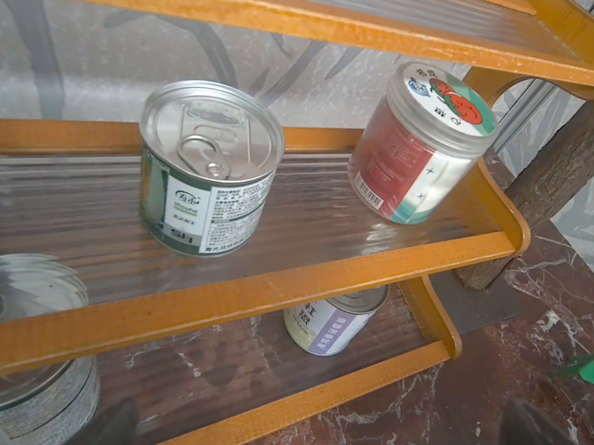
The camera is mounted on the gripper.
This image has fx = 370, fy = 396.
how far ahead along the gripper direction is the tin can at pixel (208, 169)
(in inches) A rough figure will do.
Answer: 4 in.
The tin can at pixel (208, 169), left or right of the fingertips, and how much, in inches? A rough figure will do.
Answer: About 2 in to the left, I think.
